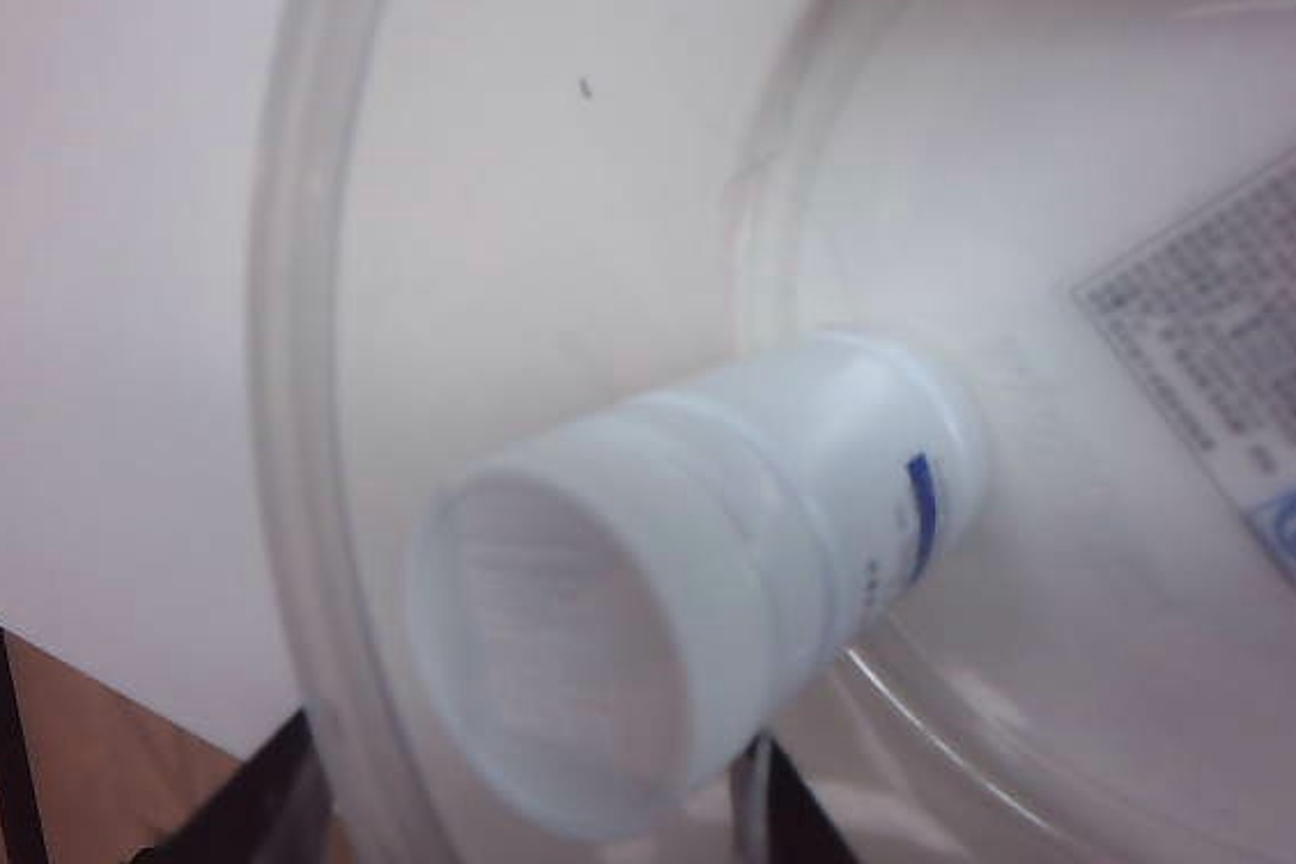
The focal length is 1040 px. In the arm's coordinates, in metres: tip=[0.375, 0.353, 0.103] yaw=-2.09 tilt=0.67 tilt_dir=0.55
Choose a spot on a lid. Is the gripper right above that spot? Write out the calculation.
Lid: pixel (947, 58)
Where the gripper would land: (529, 715)
Offset right in the picture ≈ 0.014 m
Offset up in the picture ≈ 0.059 m
Picture right, in the arm's axes = (cos(yaw), sin(yaw)) = (cos(-2.09), sin(-2.09)) = (-0.496, -0.868)
Picture up, in the arm's axes = (-sin(yaw), cos(yaw)) = (0.868, -0.496)
Move = offset right × picture right + offset up × picture up = 0.014 × (-0.496, -0.868) + 0.059 × (0.868, -0.496) = (0.044, -0.041) m
New position = tip + move = (0.375, 0.353) + (0.044, -0.041) = (0.419, 0.312) m
Length of the move = √(0.044² + (-0.041)²) = 0.060 m
Lined up (within 0.02 m)? 0.060 ≥ 0.02, so no
